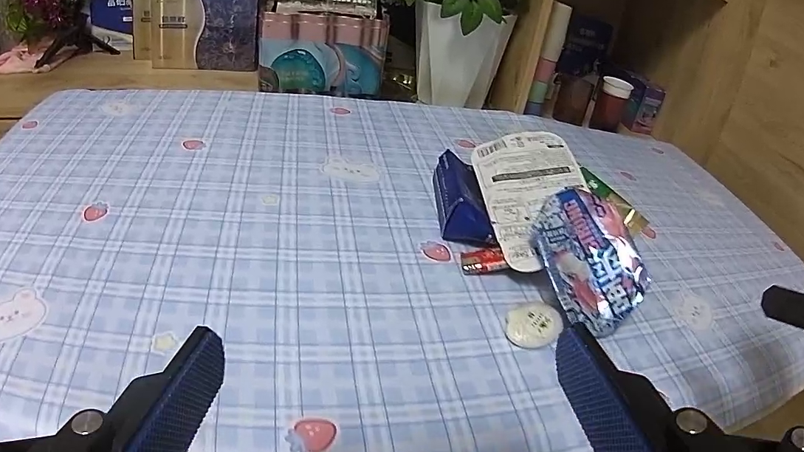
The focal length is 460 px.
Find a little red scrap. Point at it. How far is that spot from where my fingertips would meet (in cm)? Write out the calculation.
Where the fingertips would meet: at (385, 320), depth ≈ 13.1 cm
Little red scrap: at (483, 262), depth ≈ 38.1 cm
Ahead = object depth - fingertip depth = 38.1 - 13.1 = 25.0 cm
Right of the fingertips ≈ 8.3 cm
Down from the fingertips ≈ 1.7 cm
Distance = √(ahead² + right² + down²) = √(25.0² + 8.3² + 1.7²) = 26.4 cm
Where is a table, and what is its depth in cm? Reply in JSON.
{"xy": [110, 229], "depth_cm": 35.3}
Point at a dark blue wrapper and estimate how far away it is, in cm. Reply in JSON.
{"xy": [461, 203], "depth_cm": 40.3}
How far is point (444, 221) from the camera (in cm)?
42.2
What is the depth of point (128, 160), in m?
0.45
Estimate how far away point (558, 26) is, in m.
0.72
